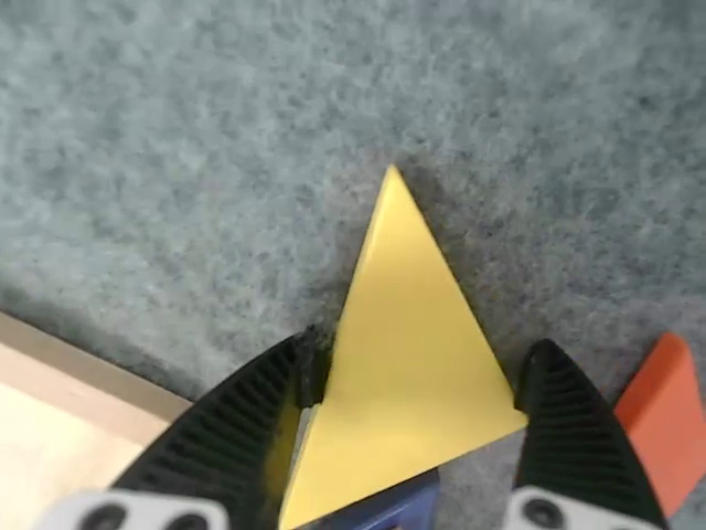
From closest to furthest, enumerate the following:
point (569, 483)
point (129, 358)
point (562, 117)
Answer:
1. point (569, 483)
2. point (562, 117)
3. point (129, 358)

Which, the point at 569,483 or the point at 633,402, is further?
the point at 633,402

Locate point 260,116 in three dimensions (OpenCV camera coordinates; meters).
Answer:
(-0.017, -0.028, 0.100)

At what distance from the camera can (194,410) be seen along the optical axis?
9.2 cm

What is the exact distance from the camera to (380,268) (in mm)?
102

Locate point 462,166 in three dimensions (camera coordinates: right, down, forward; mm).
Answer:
(24, -19, 103)

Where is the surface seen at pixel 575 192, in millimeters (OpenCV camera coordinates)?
(47, -14, 105)

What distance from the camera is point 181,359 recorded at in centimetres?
12.0

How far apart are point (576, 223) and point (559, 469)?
5.1 centimetres

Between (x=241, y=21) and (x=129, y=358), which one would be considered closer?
(x=241, y=21)

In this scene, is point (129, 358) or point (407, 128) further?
point (129, 358)

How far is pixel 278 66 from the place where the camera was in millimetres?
96

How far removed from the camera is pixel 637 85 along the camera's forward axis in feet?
0.318

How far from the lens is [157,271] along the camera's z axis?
0.112m

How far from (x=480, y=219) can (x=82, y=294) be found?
0.091 metres

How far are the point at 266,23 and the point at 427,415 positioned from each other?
89 mm

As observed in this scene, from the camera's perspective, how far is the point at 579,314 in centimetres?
11.6

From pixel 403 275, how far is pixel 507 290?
2.8 cm

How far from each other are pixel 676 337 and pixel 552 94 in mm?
62

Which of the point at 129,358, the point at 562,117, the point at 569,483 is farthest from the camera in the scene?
the point at 129,358

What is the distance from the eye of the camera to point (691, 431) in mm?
116

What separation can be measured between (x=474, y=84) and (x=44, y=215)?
0.093 m

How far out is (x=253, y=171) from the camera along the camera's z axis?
0.340ft
